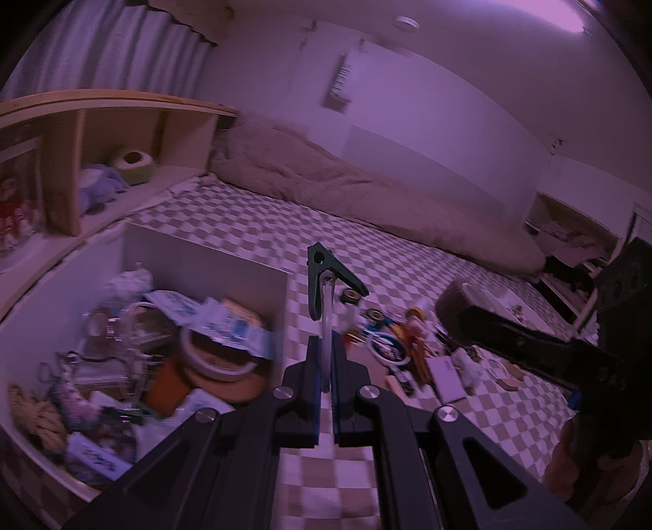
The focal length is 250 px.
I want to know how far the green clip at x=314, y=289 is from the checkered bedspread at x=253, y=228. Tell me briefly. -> I get 58 cm.
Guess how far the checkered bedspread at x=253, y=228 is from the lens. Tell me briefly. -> I'd estimate 66 cm.
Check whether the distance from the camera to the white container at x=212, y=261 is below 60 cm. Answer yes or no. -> yes
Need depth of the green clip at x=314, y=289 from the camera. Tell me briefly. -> Close to 14 cm.
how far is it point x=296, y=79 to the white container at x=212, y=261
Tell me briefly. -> Close to 119 cm.
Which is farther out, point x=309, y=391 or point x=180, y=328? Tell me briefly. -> I'd go with point x=180, y=328.
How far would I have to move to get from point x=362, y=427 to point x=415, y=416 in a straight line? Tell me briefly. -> Best guess: 2 cm.
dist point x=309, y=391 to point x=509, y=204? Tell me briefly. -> They're about 188 cm apart.
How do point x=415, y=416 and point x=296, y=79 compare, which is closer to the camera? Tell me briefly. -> The closer one is point x=415, y=416.
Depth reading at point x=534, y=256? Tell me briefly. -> Point x=534, y=256 sits about 110 cm away.
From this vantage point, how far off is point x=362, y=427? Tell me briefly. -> Around 7 cm.
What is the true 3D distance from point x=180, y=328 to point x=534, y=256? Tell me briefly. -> Close to 167 cm.
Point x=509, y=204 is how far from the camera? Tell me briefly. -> Point x=509, y=204 sits about 132 cm away.
